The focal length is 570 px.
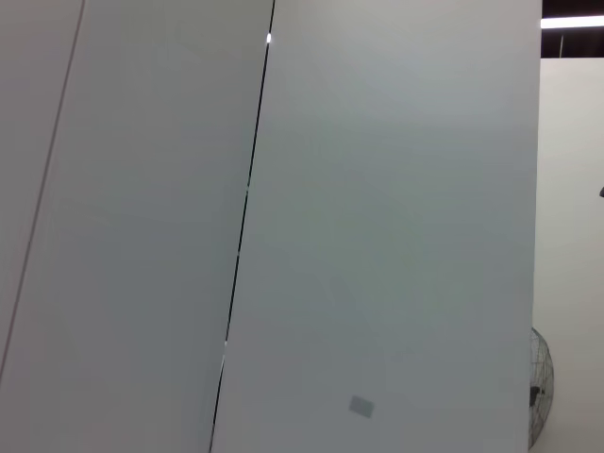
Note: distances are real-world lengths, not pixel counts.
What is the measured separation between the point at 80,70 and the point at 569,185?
2501mm

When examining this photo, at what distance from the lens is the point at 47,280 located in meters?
0.466

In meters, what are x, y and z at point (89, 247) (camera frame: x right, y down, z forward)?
(-0.182, 0.017, 0.511)

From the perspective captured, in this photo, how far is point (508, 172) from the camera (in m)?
0.761

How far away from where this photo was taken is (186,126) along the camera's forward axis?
66.0cm

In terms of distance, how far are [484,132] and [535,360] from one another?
198.2 centimetres

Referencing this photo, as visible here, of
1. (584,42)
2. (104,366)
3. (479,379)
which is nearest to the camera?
(104,366)

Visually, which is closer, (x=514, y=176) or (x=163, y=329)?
(x=163, y=329)

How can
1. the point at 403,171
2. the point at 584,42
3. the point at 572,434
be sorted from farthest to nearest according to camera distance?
the point at 584,42 → the point at 572,434 → the point at 403,171

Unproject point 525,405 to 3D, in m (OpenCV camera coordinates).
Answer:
(0.277, 0.214, 0.703)

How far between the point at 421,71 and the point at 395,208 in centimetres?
20.1

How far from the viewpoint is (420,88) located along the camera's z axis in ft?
2.666

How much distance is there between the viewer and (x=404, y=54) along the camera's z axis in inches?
32.64

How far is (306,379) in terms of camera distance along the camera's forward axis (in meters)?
0.771

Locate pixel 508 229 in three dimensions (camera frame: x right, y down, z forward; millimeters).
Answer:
(274, 1, 746)

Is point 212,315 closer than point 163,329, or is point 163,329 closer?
point 163,329

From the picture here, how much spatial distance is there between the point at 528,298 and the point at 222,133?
44.3 cm

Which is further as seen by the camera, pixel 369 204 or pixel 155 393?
pixel 369 204

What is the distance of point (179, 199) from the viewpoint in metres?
0.657

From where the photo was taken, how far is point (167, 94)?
2.022 feet

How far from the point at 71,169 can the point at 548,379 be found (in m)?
2.427

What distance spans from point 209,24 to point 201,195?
208 mm

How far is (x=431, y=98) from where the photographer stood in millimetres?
805
